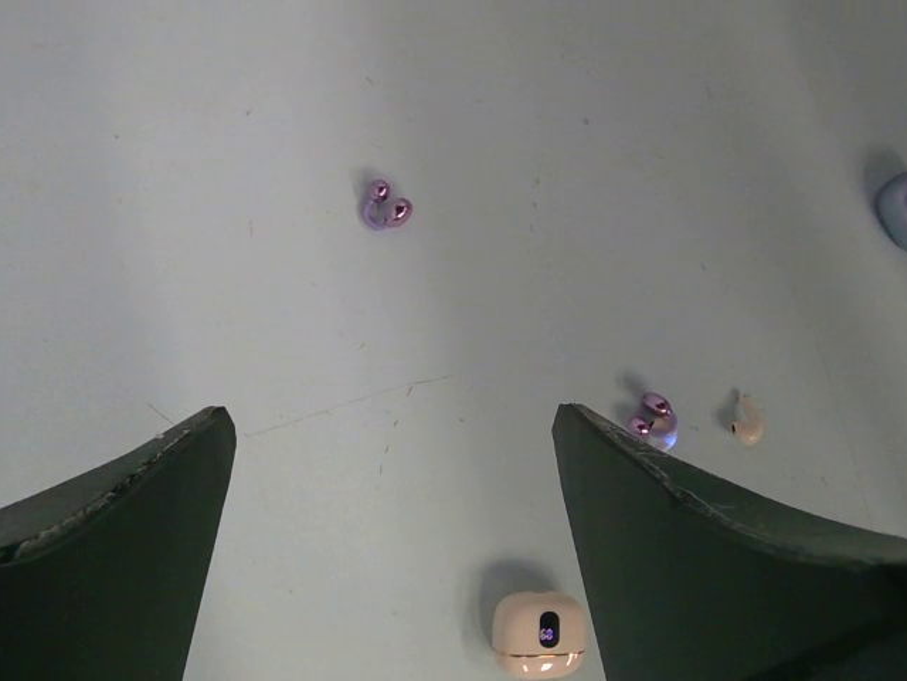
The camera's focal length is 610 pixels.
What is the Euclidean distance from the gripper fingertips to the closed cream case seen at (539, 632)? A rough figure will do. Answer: 240 millimetres.
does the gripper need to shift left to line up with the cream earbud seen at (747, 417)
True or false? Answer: False
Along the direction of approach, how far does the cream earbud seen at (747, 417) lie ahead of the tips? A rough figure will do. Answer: About 138 millimetres along the axis.
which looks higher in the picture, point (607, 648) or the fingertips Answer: In the picture, the fingertips appear higher than point (607, 648).
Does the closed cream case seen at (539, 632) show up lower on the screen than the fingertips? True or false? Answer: True.
